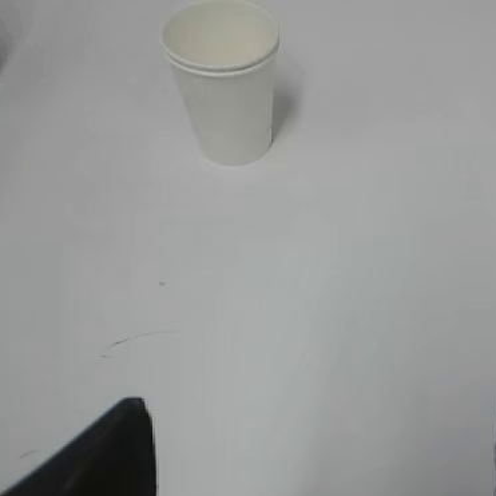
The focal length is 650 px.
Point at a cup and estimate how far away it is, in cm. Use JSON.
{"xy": [221, 43], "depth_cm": 45.9}
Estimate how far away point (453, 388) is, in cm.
36.9
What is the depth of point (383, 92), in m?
0.516
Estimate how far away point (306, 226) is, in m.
0.436
